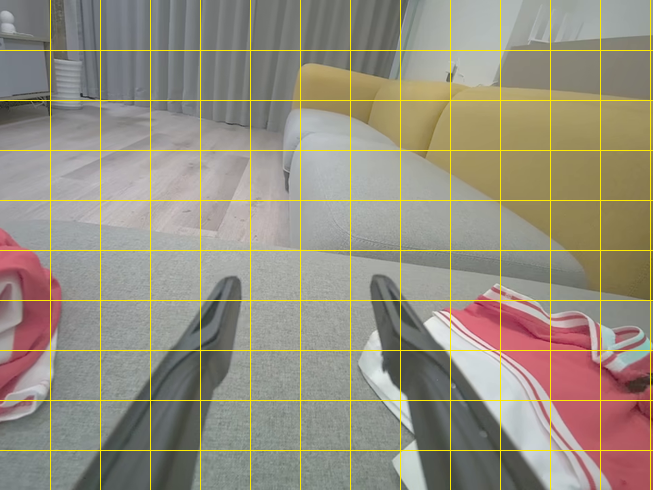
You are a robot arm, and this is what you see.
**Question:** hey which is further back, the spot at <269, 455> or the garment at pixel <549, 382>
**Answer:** the garment at pixel <549, 382>

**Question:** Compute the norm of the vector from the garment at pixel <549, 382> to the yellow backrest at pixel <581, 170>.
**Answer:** 0.765m

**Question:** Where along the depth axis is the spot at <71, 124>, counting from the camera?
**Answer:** 2.142m

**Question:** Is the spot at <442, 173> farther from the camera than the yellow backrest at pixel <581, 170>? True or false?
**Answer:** true

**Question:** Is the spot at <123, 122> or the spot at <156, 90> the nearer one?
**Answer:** the spot at <123, 122>

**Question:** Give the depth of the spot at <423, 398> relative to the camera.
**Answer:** 0.071m

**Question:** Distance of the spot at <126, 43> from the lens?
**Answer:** 2.978m

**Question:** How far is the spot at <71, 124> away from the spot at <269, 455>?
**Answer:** 2.773m

